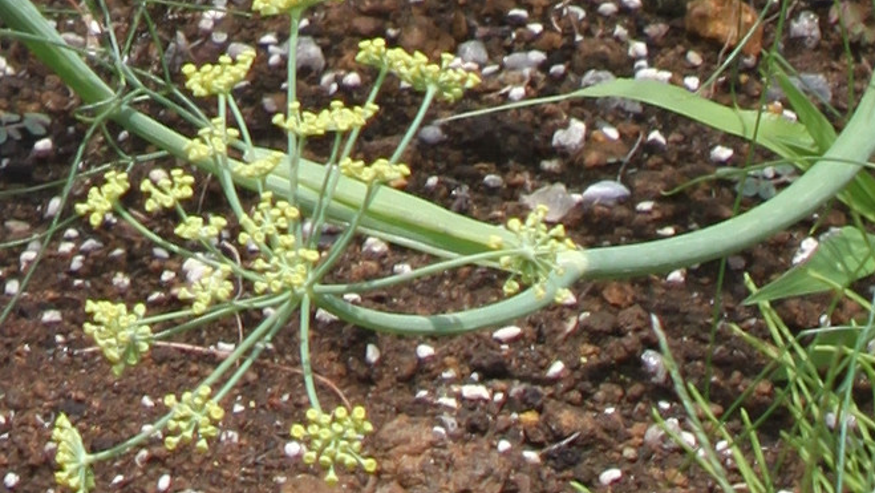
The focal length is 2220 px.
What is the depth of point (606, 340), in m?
0.56
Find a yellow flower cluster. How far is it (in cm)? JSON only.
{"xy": [418, 69], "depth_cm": 45.5}
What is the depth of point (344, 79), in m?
0.59
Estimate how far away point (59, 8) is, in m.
0.59
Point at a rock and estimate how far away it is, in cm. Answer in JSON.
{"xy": [724, 19], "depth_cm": 60.4}
